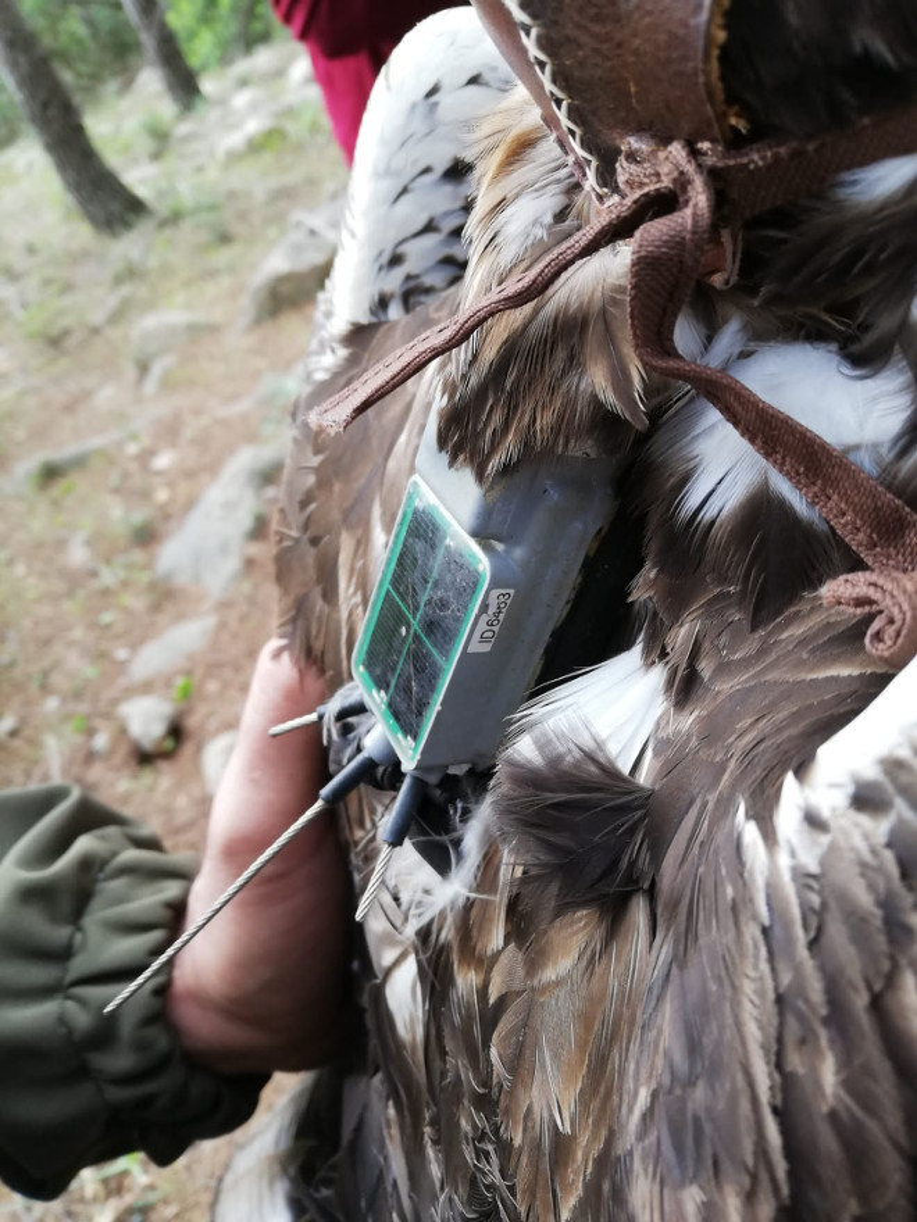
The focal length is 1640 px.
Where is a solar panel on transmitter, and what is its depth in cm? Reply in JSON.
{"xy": [417, 618], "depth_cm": 33.3}
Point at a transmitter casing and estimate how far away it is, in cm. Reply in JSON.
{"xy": [473, 600], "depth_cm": 31.7}
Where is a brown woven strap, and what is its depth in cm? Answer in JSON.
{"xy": [489, 307], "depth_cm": 29.7}
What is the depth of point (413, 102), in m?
0.414
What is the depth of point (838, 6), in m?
0.258
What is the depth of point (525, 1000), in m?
0.325
